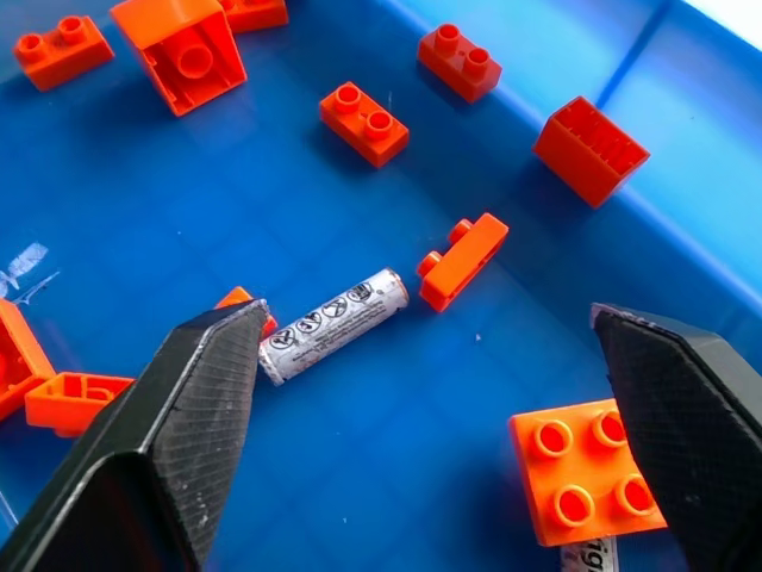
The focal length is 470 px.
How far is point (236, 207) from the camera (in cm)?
16.1
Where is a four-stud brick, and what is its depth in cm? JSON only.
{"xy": [578, 473], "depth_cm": 11.2}
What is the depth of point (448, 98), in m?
0.177
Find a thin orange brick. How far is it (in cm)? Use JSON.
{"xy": [463, 261], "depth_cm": 14.1}
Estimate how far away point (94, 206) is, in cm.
16.0
